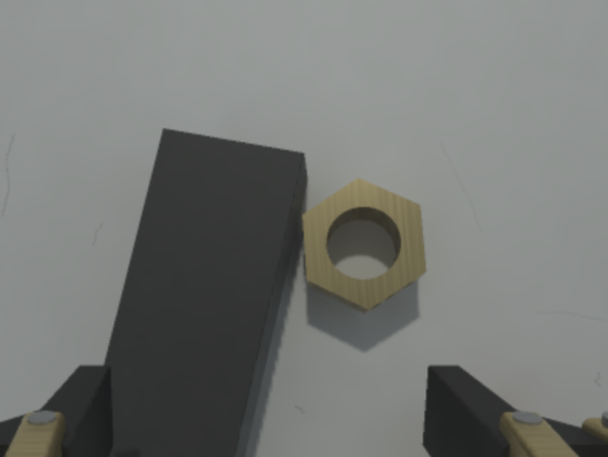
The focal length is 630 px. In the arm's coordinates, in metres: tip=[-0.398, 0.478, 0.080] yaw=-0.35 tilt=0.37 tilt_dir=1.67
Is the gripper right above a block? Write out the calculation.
Block: at (193, 343)
Spot straight below the gripper: (284, 394)
Error right in the picture: about -0.022 m
Error up in the picture: about 0.014 m
Picture right, in the arm's axes = (cos(yaw), sin(yaw)) = (cos(-0.35), sin(-0.35)) = (0.939, -0.343)
Picture up, in the arm's axes = (-sin(yaw), cos(yaw)) = (0.343, 0.939)
Move = error right * picture right + error up * picture up = -0.022 * (0.939, -0.343) + 0.014 * (0.343, 0.939) = (-0.016, 0.021) m
Goal = tip + move = (-0.398, 0.478) + (-0.016, 0.021) = (-0.414, 0.499) m
Length of the move = sqrt((-0.016)^2 + 0.021^2) = 0.026 m
Lined up (within 0.02 m)? 0.026 >= 0.02, so no
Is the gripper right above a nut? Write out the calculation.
Nut: at (374, 210)
Spot straight below the gripper: (284, 394)
Error right in the picture: about 0.026 m
Error up in the picture: about 0.051 m
Picture right, in the arm's axes = (cos(yaw), sin(yaw)) = (cos(-0.35), sin(-0.35)) = (0.939, -0.343)
Picture up, in the arm's axes = (-sin(yaw), cos(yaw)) = (0.343, 0.939)
Move = error right * picture right + error up * picture up = 0.026 * (0.939, -0.343) + 0.051 * (0.343, 0.939) = (0.042, 0.039) m
Goal = tip + move = (-0.398, 0.478) + (0.042, 0.039) = (-0.356, 0.517) m
Length of the move = sqrt(0.042^2 + 0.039^2) = 0.057 m
Lined up (within 0.02 m)? 0.057 >= 0.02, so no
